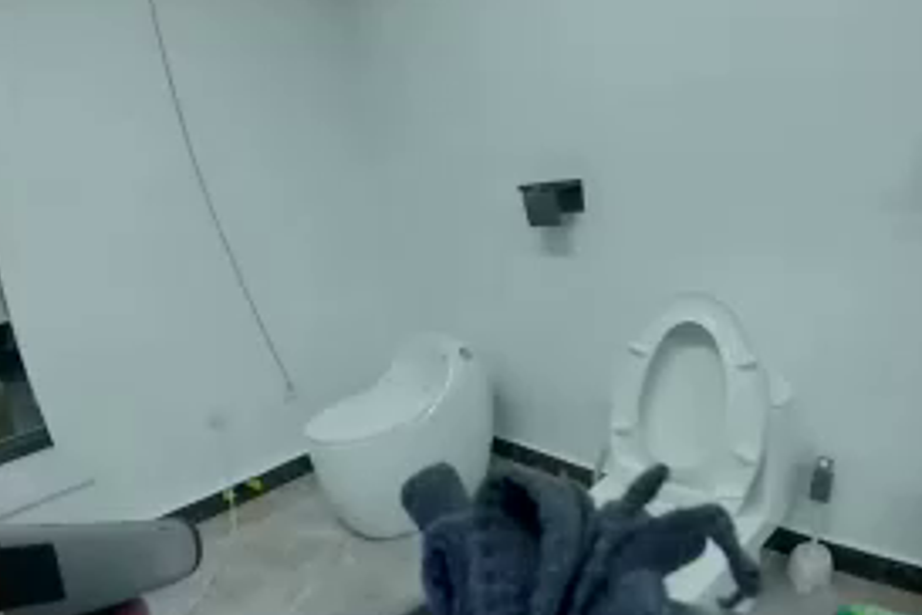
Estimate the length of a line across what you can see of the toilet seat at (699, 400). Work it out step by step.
Physical size ≈ 34.6 cm
Opposite edges: (616, 391), (768, 408)
Apparent size = √((768 - 616)² + (408 - 391)²) = 153 px
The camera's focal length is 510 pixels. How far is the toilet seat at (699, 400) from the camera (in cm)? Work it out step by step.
Distance = focal length · physical size / apparent size = 510 · 34.6 / 153 = 115.3 cm
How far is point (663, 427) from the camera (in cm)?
113.8
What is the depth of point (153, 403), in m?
1.722
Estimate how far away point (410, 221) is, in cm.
214.7
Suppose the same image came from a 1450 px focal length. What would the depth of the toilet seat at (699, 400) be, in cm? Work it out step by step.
Distance = focal length · physical size / apparent size = 1450 · 34.6 / 153 = 327.9 cm
